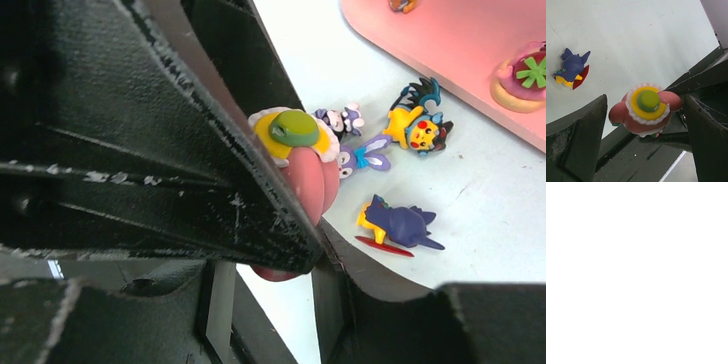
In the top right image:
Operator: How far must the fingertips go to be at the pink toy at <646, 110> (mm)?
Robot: 28
